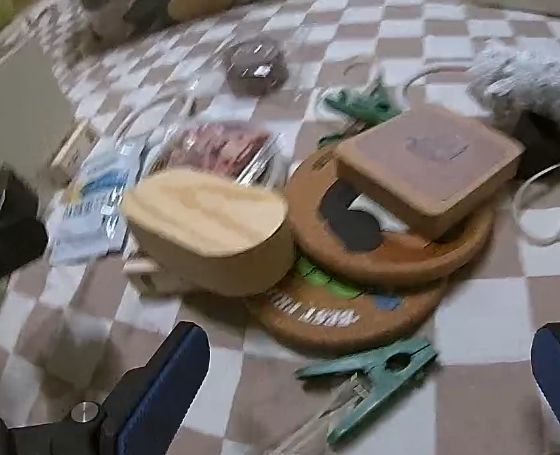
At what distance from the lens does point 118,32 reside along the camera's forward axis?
1.656ft

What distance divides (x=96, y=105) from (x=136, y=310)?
0.275m

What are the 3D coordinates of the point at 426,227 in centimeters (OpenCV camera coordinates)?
(5.7, 0.0, 15.1)

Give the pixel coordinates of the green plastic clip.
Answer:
[376, 381]

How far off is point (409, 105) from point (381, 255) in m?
0.130

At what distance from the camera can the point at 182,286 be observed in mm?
192

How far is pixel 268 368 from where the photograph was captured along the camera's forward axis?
15.8cm

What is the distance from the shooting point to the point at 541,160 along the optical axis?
6.57 inches

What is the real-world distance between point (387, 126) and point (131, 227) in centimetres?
13.2

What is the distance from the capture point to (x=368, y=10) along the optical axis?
34.8 centimetres

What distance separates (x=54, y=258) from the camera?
24.3 centimetres

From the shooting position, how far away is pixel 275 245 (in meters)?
0.152

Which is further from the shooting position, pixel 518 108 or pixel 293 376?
pixel 518 108

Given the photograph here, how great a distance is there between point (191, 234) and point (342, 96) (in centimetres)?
14.6

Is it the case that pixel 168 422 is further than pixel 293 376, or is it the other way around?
pixel 293 376

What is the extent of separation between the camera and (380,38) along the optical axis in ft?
1.001

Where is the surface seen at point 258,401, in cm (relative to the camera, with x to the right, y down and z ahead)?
(-1.1, 6.8, 15.1)
